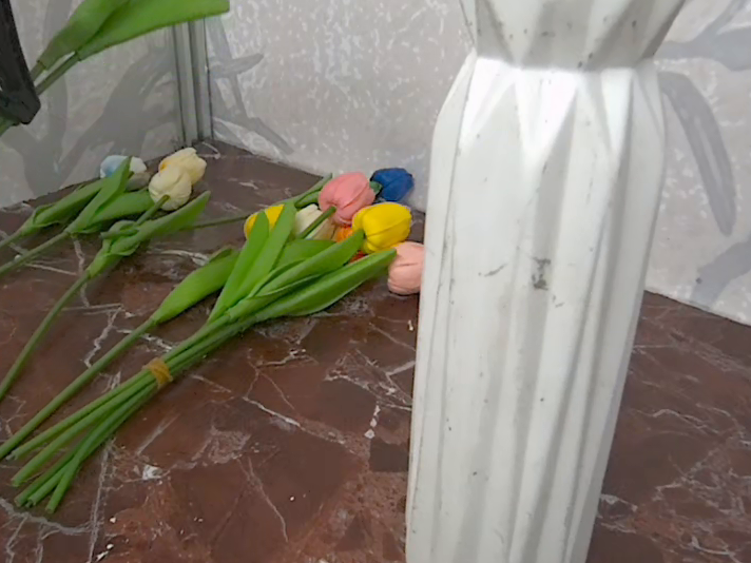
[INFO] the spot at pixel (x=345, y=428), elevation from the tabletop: 0 mm.
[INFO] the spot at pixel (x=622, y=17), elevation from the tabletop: 234 mm.
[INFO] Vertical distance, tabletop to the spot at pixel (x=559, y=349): 135 mm.
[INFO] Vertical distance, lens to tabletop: 269 mm.
